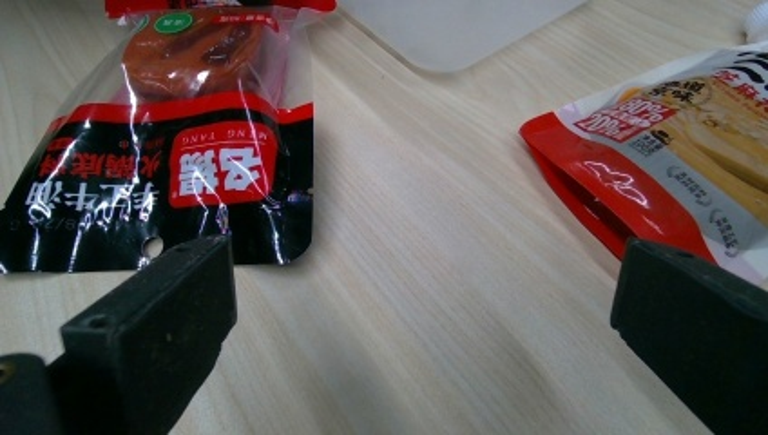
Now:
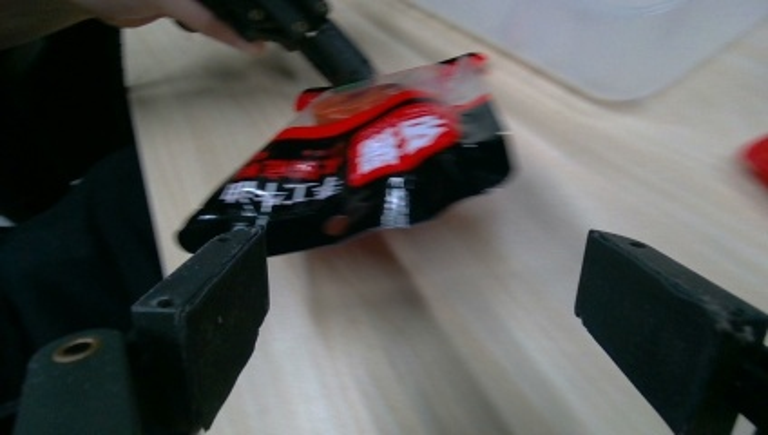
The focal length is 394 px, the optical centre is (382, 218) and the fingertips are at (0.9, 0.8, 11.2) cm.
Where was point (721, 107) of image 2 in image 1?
[516, 89]
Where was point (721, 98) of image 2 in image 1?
[517, 81]
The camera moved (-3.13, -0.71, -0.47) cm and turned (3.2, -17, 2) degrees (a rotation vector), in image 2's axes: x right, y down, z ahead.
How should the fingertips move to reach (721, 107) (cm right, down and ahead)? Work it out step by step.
Match in image 1: (516, 89)
Lens distortion: small
With the camera's turn undone = (516, 89) rotated by (-3.2, 17, -2) degrees = (656, 87)
Parallax in x = 656 - 721 = -65 px
Pixels from centre = 656 - 382 = 274 px
Depth = (focal length * move right - pixels from centre * move ahead) / parallax = (394 * (-3.13) - 274 * (-0.47)) / (-65) = (-1233.22 - (-128.78)) / (-65) = -1104.44 / (-65) = 17.0 cm
Right of the camera: about 14.8 cm
Down from the camera: about -4.8 cm
Offset = (right, down, depth) - fingertips = (14.8, -4.8, 17.0) - (0.9, 0.8, 11.2) = (13.9, -5.6, 5.8) cm
Would closing now pinch that exact spot? no
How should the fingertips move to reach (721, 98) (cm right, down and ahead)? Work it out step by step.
Match in image 1: (517, 81)
Lens distortion: small
With the camera's turn undone = (517, 81) rotated by (-3.2, 17, -2) degrees = (657, 78)
Parallax in x = 657 - 721 = -64 px
Pixels from centre = 657 - 382 = 275 px
Depth = (focal length * move right - pixels from centre * move ahead) / parallax = (394 * (-3.13) - 275 * (-0.47)) / (-64) = (-1233.22 - (-129.25)) / (-64) = -1103.97 / (-64) = 17.2 cm
Right of the camera = (x - centre x) * depth / focal length = (721 - 382) * 17.2 / 394 = 14.8 cm
Down from the camera = (y - centre y) * depth / focal length = (98 - 218) * 17.2 / 394 = -5.2 cm
Offset = (right, down, depth) - fingertips = (14.8, -5.2, 17.2) - (0.9, 0.8, 11.2) = (13.9, -6.0, 6.0) cm
Would closing now pinch that exact spot? no
